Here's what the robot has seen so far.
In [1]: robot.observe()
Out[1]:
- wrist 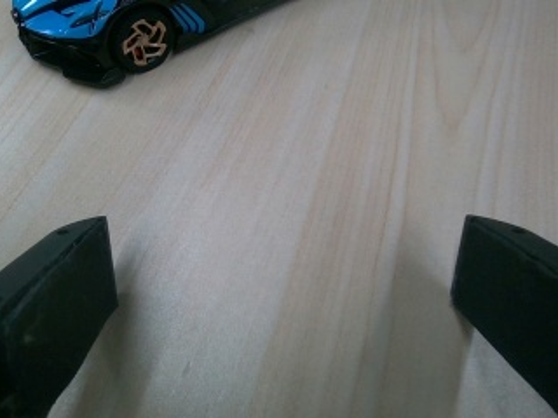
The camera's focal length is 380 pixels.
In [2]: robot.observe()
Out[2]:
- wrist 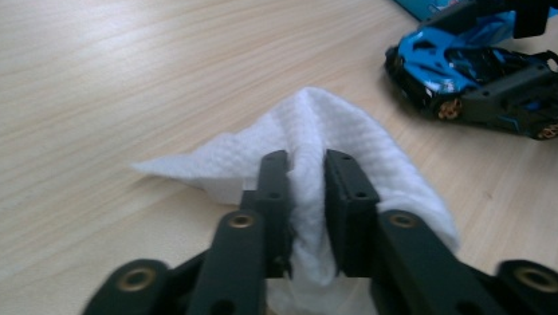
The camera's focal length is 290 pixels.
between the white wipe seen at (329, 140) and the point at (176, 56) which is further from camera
The point at (176, 56).
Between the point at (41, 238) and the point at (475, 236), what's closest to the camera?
The point at (41, 238).
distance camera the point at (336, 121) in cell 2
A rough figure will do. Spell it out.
Four inches.
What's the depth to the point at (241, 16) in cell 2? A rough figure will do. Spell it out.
Eight inches.
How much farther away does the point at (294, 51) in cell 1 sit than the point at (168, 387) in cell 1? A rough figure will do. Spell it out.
Two inches.
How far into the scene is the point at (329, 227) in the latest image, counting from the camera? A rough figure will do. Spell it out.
Three inches.
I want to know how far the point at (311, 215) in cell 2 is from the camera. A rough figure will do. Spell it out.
Three inches.
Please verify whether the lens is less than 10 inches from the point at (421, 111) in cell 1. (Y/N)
Y.
